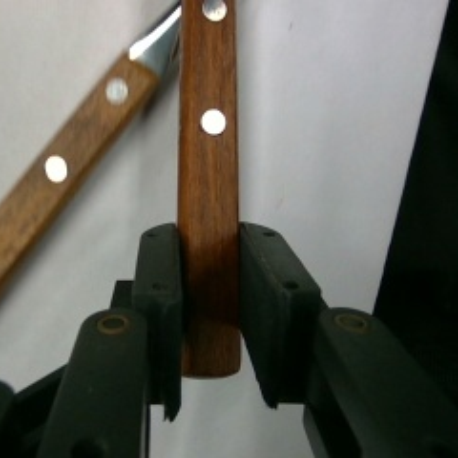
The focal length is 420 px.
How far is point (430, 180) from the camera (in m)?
0.176
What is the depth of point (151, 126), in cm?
12.4
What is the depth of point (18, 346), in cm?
12.5
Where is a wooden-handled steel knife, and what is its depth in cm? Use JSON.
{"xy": [208, 191], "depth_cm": 8.6}
